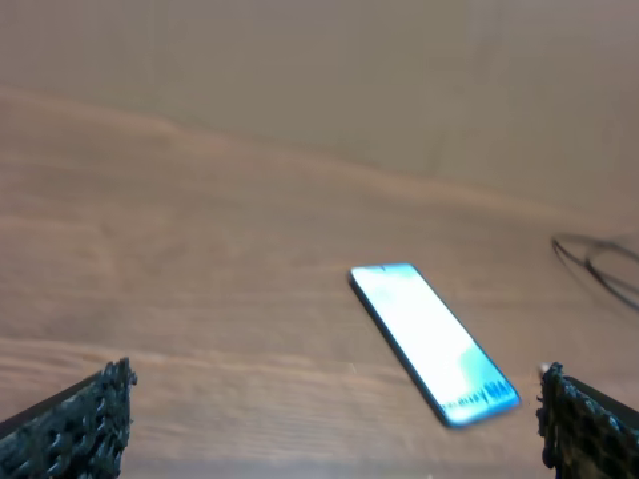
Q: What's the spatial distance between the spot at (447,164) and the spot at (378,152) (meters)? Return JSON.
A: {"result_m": 0.112}
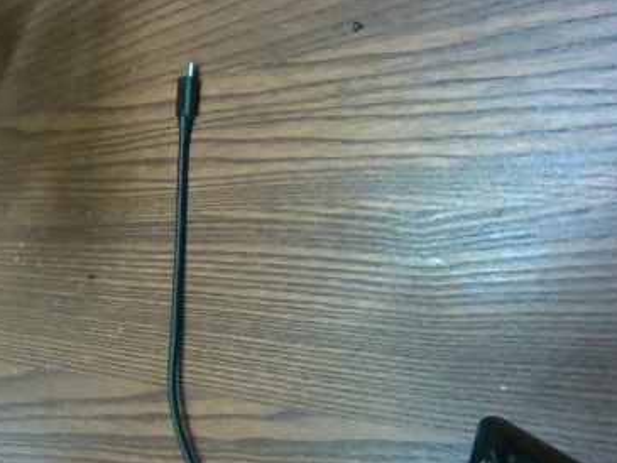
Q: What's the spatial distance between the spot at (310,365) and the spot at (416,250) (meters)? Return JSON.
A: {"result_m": 0.071}
